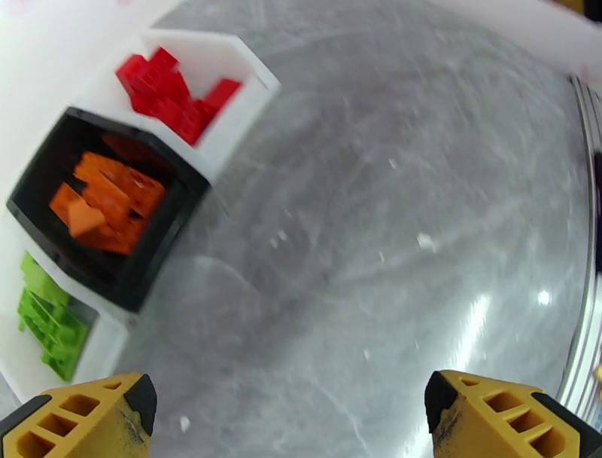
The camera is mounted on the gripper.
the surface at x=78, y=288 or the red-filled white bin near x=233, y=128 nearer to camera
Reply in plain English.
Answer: It looks like the surface at x=78, y=288 is nearer.
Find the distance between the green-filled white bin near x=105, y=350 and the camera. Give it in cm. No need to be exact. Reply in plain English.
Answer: The depth is 20 centimeters.
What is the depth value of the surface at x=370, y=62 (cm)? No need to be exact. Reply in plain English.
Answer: Looks like 32 centimeters.
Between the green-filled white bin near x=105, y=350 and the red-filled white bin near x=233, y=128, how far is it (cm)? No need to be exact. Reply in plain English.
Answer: That's roughly 21 centimeters.
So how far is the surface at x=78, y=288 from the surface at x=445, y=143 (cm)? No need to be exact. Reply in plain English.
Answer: ~35 centimeters
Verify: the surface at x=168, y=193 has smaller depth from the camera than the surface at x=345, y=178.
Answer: Yes
